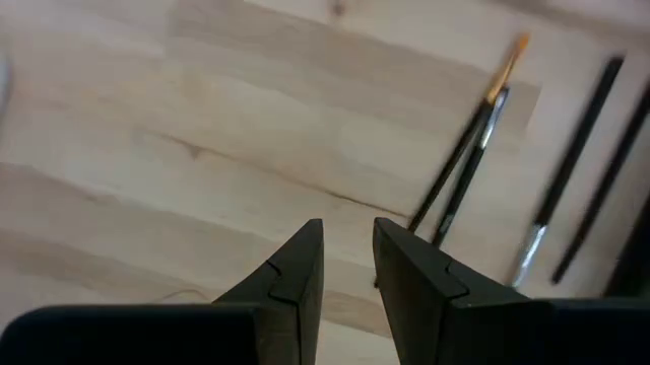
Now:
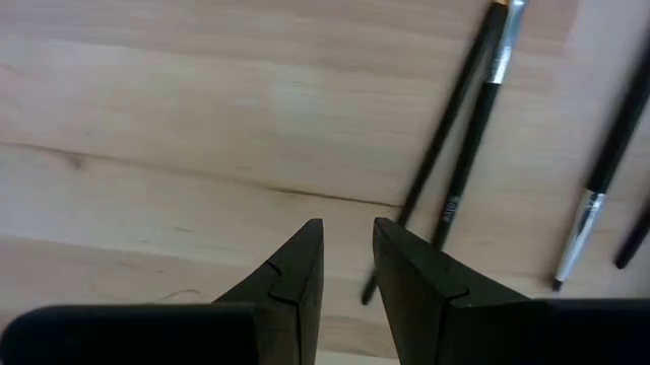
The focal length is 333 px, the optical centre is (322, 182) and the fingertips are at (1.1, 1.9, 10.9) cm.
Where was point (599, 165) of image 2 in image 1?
[543, 209]
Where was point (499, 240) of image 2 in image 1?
[475, 253]
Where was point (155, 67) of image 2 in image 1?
[269, 100]
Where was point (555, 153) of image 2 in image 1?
[515, 197]
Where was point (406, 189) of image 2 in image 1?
[418, 206]
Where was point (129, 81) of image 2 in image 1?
[249, 106]
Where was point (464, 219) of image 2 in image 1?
[453, 235]
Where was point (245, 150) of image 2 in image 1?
[312, 162]
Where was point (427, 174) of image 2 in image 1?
[433, 198]
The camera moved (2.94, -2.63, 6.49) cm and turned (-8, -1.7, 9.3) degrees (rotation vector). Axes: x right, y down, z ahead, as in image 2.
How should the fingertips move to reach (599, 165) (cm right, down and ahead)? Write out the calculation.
In image 1: (543, 209)
Lens distortion: small
With the camera's turn undone = (543, 209) rotated by (8, 1.7, -9.3) degrees = (557, 125)
Shift in x = 557 - 599 = -42 px
Pixels from centre = 557 - 322 = 235 px
Depth = (focal length * move right - pixels from centre * move ahead) / shift = (333 * 2.94 - 235 * 6.49) / (-42) = (979.02 - 1525.15) / (-42) = -546.13 / (-42) = 13.0 cm
Right of the camera ~ 11.0 cm
Down from the camera ~ -0.7 cm
From the fingertips = (right, down, depth) - fingertips = (11.0, -0.7, 13.0) - (1.1, 1.9, 10.9) = (9.9, -2.6, 2.1) cm
Between the fingers? no
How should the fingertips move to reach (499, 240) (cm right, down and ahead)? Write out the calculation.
In image 1: (475, 253)
Lens distortion: small
With the camera's turn undone = (475, 253) rotated by (8, 1.7, -9.3) degrees = (491, 180)
Shift in y = 180 - 240 = -60 px
Pixels from centre = 180 - 182 = -2 px
Depth = (focal length * move down - pixels from centre * move ahead) / shift = (333 * (-2.63) - (-2) * 6.49) / (-60) = (-875.79 - (-12.98)) / (-60) = -862.81 / (-60) = 14.4 cm
Right of the camera = (x - centre x) * depth / focal length = (499 - 322) * 14.4 / 333 = 7.7 cm
Down from the camera = (y - centre y) * depth / focal length = (240 - 182) * 14.4 / 333 = 2.5 cm
From the fingertips = (right, down, depth) - fingertips = (7.7, 2.5, 14.4) - (1.1, 1.9, 10.9) = (6.6, 0.6, 3.5) cm
Between the fingers? no
